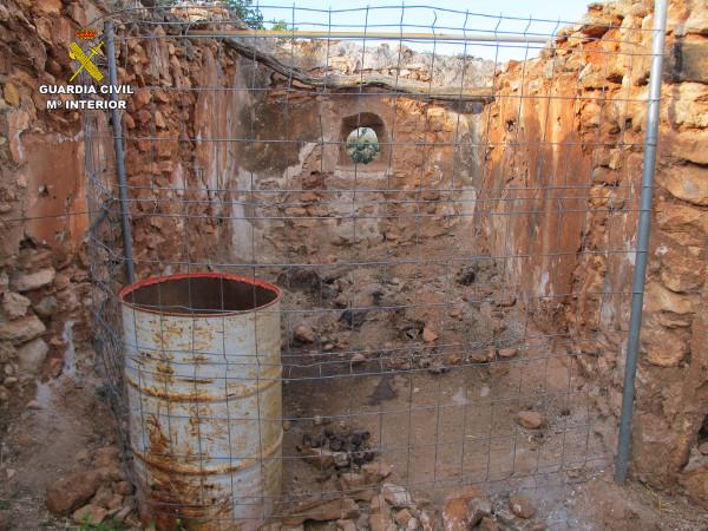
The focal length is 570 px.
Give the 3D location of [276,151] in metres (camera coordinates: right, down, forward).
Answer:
(-0.88, -1.29, 6.48)

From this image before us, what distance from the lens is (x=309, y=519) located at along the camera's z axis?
250cm

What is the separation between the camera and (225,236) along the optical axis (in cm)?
597

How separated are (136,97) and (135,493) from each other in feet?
7.70

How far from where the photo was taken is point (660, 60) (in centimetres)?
235

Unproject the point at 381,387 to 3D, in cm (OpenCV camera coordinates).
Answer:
(19, 84, 391)

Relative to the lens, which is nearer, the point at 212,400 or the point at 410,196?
the point at 212,400

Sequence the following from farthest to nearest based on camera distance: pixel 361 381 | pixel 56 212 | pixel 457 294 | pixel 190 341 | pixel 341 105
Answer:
pixel 341 105 → pixel 457 294 → pixel 361 381 → pixel 56 212 → pixel 190 341

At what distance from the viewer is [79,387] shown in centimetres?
285

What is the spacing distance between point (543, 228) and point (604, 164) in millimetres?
1102

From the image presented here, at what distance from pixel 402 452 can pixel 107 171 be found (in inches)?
89.8

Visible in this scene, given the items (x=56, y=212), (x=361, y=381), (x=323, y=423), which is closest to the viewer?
(x=56, y=212)

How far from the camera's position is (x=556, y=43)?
12.2 ft

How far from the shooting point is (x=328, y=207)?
6.64m

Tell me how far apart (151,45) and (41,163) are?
1.40m

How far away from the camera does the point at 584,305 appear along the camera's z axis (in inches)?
127

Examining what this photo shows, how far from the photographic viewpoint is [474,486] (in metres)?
2.63

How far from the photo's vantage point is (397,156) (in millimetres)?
6766

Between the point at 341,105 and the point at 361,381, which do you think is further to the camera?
the point at 341,105

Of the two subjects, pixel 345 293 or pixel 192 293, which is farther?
pixel 345 293

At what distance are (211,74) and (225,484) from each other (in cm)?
399

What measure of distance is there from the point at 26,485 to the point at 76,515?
0.95 feet

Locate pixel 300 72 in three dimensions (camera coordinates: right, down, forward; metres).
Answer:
(-0.58, -2.09, 6.19)
